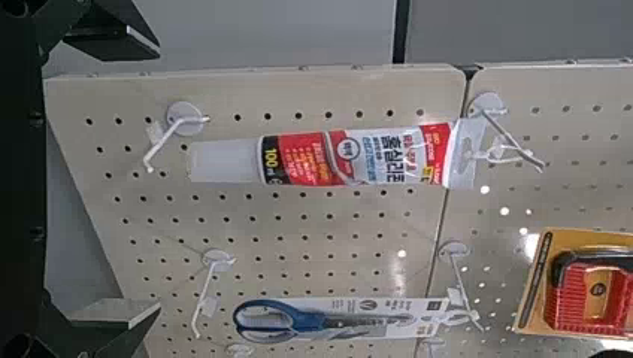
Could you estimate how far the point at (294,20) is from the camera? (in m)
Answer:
0.295 m
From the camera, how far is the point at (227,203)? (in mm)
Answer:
353 mm
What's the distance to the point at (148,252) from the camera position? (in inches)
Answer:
15.1 in
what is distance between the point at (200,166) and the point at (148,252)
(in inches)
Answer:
8.5 in
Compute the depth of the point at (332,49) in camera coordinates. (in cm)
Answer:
30.7 cm
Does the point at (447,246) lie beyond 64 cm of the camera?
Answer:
no
